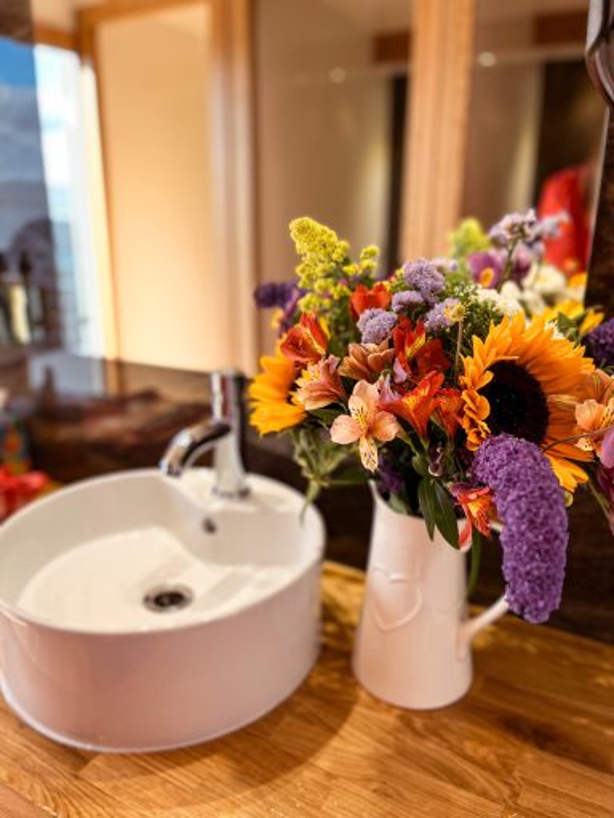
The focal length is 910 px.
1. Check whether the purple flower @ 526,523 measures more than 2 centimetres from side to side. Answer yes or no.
Yes
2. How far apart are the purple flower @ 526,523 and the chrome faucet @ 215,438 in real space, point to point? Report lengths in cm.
51.6
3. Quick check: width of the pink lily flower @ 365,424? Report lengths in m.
0.057
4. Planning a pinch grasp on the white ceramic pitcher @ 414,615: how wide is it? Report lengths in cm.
15.9
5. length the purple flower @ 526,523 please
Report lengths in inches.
5.6
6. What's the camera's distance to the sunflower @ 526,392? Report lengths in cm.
80.2
